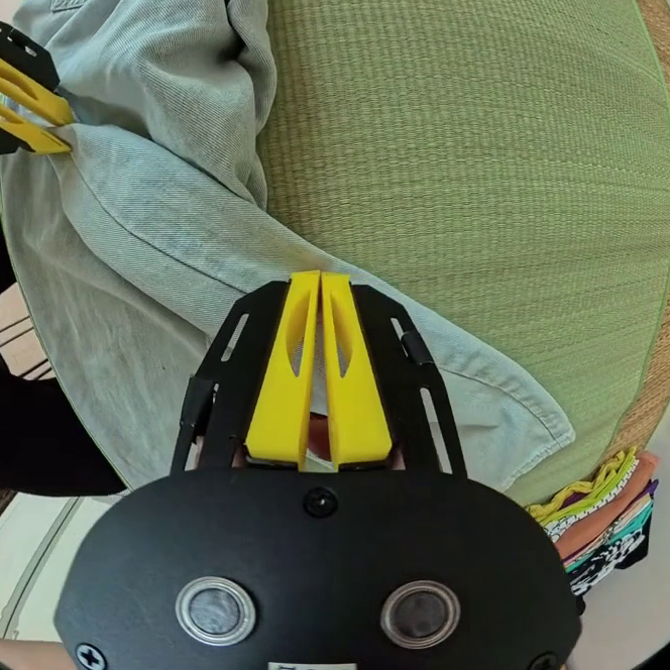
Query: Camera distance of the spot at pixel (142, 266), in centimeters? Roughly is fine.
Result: 15
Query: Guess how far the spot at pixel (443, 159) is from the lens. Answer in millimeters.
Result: 161
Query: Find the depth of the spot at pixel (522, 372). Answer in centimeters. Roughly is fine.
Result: 24
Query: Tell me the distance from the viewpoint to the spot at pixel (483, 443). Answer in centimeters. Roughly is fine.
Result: 28
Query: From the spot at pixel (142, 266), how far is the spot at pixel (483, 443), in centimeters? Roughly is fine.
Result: 35
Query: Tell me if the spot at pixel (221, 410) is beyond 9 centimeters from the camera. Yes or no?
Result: No.
